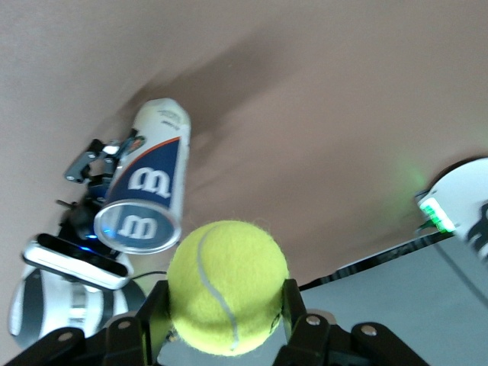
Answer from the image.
Width-wise, the can comes in at 75 mm.
Of the two, the can and the yellow-green tennis ball, the farther is the can.
